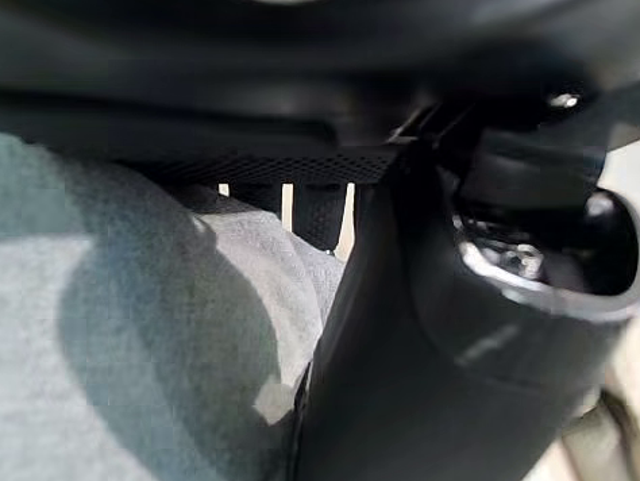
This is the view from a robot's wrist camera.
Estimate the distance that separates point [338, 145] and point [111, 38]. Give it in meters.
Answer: roughly 0.039 meters
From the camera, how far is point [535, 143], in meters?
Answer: I'd estimate 0.066 meters.
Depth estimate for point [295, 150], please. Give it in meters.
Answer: I'd say 0.075 meters.
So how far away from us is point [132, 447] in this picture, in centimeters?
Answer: Roughly 8.1 centimeters from the viewpoint.
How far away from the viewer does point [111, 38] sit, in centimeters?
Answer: Maybe 5.3 centimeters.
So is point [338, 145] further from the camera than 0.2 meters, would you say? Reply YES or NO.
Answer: NO.
